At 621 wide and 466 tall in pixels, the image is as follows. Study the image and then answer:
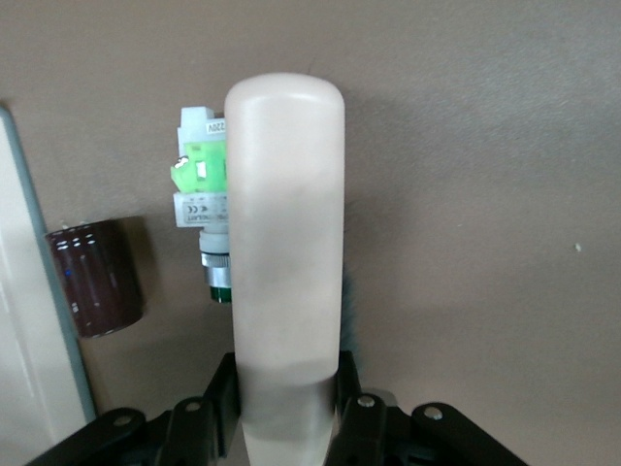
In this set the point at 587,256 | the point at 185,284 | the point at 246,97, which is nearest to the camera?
the point at 246,97

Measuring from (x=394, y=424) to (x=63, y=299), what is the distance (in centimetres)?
18.2

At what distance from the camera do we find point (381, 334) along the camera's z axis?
181 millimetres

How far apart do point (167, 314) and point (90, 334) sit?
3.5 centimetres

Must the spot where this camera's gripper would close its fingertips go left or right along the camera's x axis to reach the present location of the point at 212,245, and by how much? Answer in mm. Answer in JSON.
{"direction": "left", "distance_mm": 32}

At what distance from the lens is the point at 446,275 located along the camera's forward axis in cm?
17.2

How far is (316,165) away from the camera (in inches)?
4.73

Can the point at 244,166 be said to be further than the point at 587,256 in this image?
No

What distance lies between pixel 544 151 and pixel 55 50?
0.23m

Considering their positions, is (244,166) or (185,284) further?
(185,284)

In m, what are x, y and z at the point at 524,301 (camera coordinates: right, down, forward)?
(0.096, 0.030, 0.169)

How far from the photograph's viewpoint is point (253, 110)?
0.12 m

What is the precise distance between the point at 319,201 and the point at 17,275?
179 millimetres

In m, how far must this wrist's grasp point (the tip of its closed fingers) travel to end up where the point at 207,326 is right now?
0.05

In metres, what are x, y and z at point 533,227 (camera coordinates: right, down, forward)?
(0.096, -0.003, 0.163)

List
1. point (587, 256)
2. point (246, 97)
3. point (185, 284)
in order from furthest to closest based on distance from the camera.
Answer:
1. point (185, 284)
2. point (587, 256)
3. point (246, 97)

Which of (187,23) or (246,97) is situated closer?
(246,97)

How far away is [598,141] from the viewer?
0.503ft

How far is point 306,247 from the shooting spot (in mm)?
124

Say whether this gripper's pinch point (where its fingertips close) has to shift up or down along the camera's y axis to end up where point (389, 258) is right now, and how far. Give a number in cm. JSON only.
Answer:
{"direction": "up", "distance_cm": 4.9}

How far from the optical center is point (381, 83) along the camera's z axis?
0.16 metres

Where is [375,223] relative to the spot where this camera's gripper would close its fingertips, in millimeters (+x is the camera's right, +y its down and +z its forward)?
(39, -65, 8)

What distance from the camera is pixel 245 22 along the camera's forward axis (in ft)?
0.53

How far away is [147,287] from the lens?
0.19 m

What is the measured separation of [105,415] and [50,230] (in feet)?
0.42

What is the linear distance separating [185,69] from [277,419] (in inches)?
6.01

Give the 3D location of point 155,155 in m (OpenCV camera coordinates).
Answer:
(-0.075, -0.038, 0.178)
